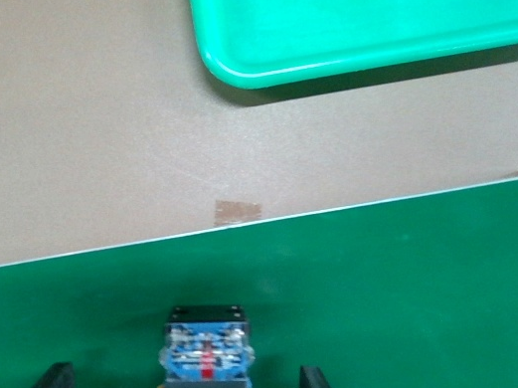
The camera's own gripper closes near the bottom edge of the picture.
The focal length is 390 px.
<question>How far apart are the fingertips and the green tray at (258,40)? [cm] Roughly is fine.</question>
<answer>Approximately 20 cm</answer>
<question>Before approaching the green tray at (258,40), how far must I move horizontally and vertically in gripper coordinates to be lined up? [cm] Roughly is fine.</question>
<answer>Right: 4 cm and up: 17 cm</answer>
